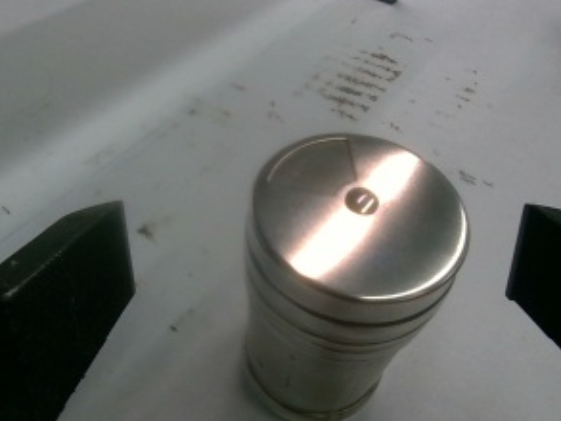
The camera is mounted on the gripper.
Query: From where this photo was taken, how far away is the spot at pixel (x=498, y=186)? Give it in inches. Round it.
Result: ~8 in
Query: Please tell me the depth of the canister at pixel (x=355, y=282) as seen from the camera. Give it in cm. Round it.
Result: ~6 cm
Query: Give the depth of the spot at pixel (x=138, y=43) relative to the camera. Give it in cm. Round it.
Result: ~24 cm
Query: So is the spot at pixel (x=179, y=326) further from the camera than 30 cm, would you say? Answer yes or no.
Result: no
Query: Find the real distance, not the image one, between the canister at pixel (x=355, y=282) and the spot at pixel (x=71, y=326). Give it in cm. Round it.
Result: ~5 cm
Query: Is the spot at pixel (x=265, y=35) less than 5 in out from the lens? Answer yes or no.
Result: no
